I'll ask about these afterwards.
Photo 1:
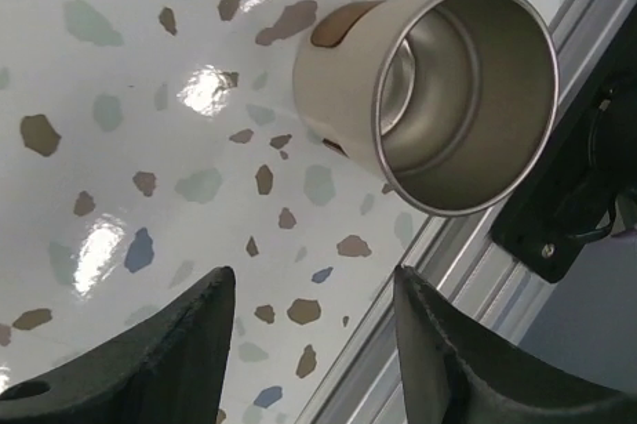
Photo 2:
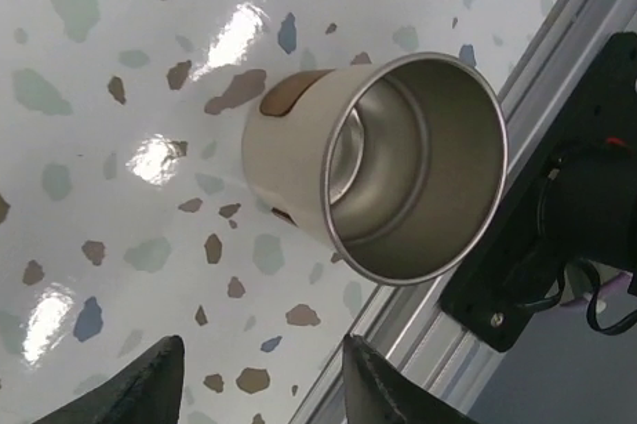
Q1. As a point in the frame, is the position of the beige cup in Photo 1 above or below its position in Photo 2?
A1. above

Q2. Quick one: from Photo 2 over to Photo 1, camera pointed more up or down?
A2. down

